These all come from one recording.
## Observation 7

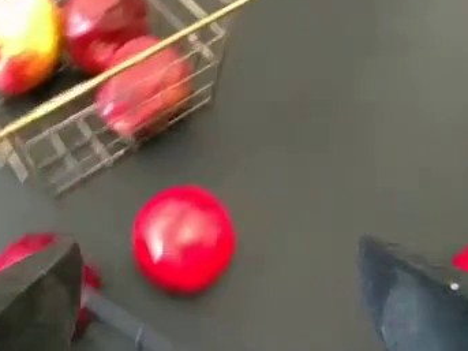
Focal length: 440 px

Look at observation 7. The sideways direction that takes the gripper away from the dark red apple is right.
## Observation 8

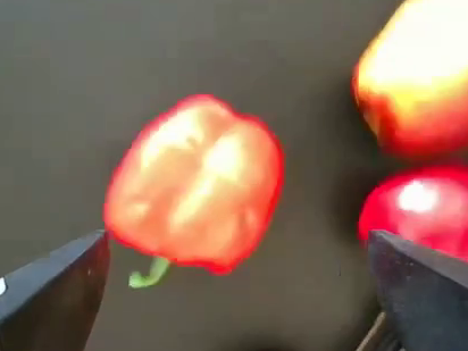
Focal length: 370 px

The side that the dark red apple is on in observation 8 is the right.
